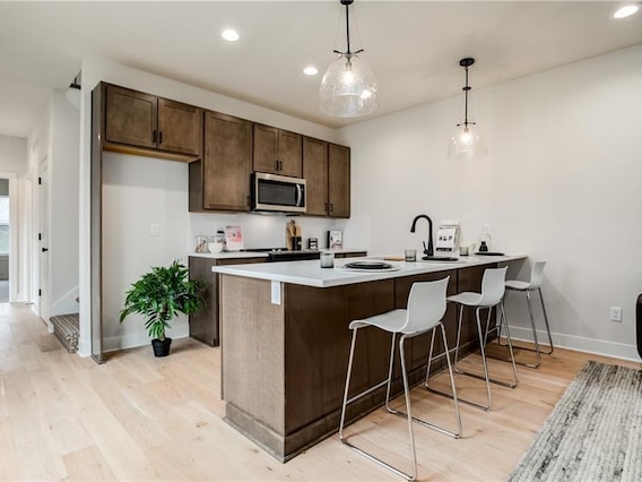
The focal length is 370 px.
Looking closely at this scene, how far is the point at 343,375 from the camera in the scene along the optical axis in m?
2.10

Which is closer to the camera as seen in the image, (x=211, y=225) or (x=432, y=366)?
(x=432, y=366)

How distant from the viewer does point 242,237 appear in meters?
4.33

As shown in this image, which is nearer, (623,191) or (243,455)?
(243,455)

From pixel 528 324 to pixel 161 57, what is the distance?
4.31m

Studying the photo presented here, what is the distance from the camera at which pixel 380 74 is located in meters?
3.59

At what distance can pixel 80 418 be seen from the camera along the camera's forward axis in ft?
6.98

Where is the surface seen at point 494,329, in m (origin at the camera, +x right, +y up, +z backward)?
(1.74, -0.89, -3.72)

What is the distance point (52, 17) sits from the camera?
8.54 feet

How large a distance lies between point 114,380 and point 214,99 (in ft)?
9.75

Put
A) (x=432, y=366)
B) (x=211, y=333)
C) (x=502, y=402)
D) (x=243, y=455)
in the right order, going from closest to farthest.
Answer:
(x=243, y=455) → (x=502, y=402) → (x=432, y=366) → (x=211, y=333)

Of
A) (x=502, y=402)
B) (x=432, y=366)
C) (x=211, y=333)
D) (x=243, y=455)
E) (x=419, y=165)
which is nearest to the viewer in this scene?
(x=243, y=455)

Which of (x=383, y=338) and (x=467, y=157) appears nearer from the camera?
(x=383, y=338)

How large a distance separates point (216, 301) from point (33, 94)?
3273mm

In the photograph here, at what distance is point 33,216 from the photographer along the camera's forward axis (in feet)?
16.4

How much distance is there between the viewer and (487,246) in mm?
3926

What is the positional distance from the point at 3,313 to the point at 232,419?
15.5 feet

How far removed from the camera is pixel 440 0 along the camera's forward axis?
96.3 inches

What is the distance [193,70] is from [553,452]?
393 centimetres

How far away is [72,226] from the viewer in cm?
409

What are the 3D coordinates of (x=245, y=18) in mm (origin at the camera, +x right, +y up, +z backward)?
(-546, 1608, -2649)

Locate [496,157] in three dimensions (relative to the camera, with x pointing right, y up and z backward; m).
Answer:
(1.84, 0.87, -3.87)

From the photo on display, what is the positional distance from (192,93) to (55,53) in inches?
46.7
